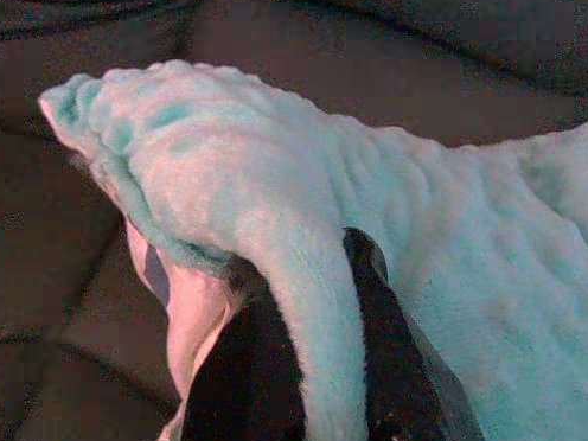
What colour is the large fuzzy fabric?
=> Pale turquoise
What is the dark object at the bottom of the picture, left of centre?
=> It looks like part of the black gripper.
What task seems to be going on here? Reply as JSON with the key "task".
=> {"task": "handling a soft piece of fabric with a gripper"}
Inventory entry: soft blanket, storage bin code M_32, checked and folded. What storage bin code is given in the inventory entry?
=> M_32
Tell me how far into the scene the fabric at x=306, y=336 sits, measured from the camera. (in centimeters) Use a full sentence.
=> The fabric at x=306, y=336 sits 6.1 cm from the camera.
